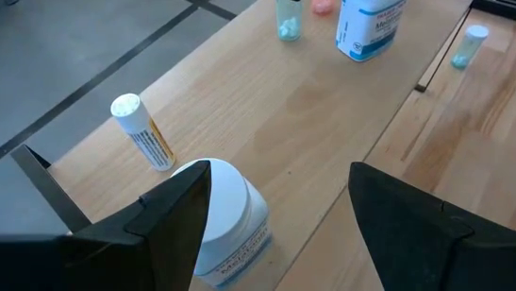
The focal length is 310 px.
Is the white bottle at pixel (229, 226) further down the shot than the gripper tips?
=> yes
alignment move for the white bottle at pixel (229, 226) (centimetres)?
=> left 2.2 centimetres; down 2.6 centimetres
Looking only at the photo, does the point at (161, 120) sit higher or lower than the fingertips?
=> higher
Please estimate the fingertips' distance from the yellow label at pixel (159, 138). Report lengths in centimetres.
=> approximately 12.8 centimetres
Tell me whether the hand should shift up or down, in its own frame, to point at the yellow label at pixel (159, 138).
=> down
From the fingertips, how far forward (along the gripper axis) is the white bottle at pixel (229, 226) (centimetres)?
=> approximately 0.6 centimetres
